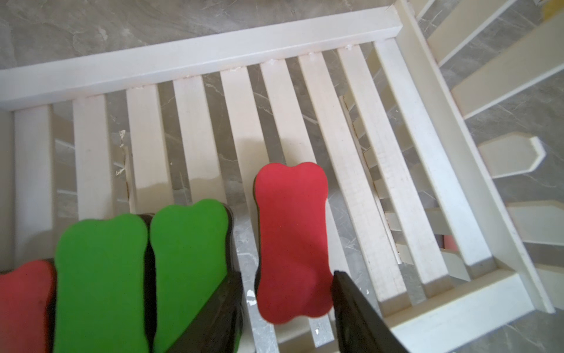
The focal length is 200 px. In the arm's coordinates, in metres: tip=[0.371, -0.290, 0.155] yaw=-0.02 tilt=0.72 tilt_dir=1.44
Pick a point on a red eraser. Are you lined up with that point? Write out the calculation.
Red eraser: at (290, 189)
Where the gripper would land if it went straight down: (283, 282)
Gap right in the picture ~ 0.004 m
Gap up in the picture ~ 0.042 m
Picture right, in the arm's axes = (cos(yaw), sin(yaw)) = (cos(-0.02), sin(-0.02)) = (1.000, -0.020)
Picture up, in the arm's axes = (-sin(yaw), cos(yaw)) = (0.020, 1.000)
Move = gap right * picture right + gap up * picture up = 0.004 * (1.000, -0.020) + 0.042 * (0.020, 1.000) = (0.005, 0.042) m
Target = tip + move = (0.371, -0.290) + (0.005, 0.042) = (0.376, -0.248) m
Length of the move = sqrt(0.005**2 + 0.042**2) = 0.042 m
Lined up (within 0.02 m)? 0.042 >= 0.02, so no
